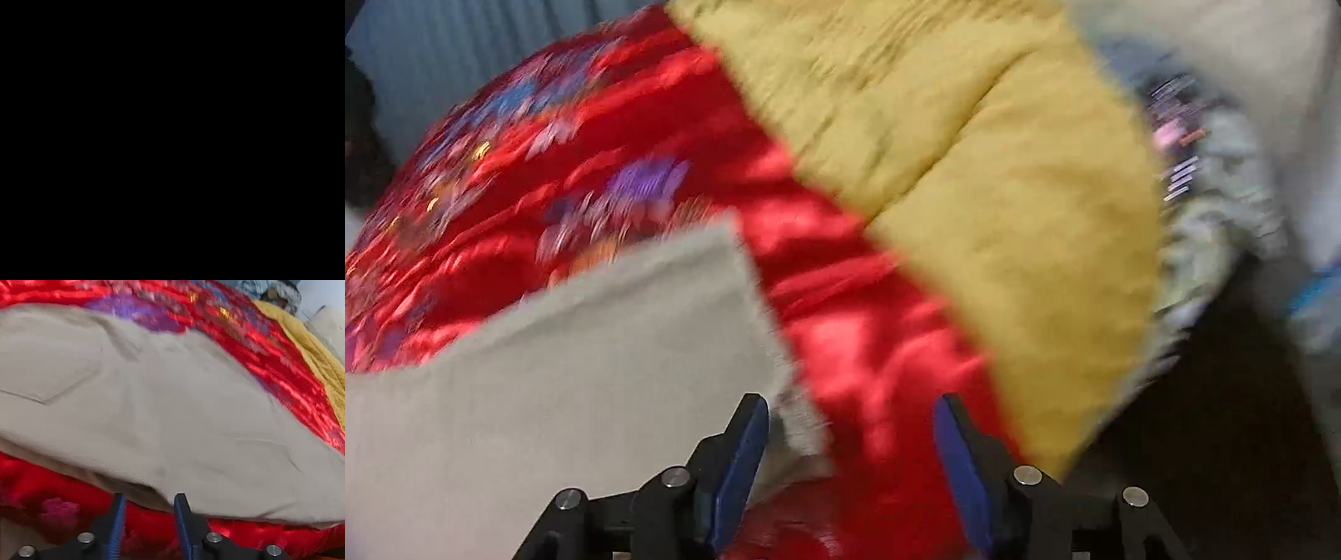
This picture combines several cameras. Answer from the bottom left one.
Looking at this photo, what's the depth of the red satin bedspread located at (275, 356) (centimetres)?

56.1 cm.

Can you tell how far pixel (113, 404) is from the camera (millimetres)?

176 mm.

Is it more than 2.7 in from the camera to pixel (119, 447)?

Yes.

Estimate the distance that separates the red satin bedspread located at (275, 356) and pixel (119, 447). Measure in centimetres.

60.5 cm.

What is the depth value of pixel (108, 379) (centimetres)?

19.2 cm.

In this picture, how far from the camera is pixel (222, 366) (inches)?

11.2 in.

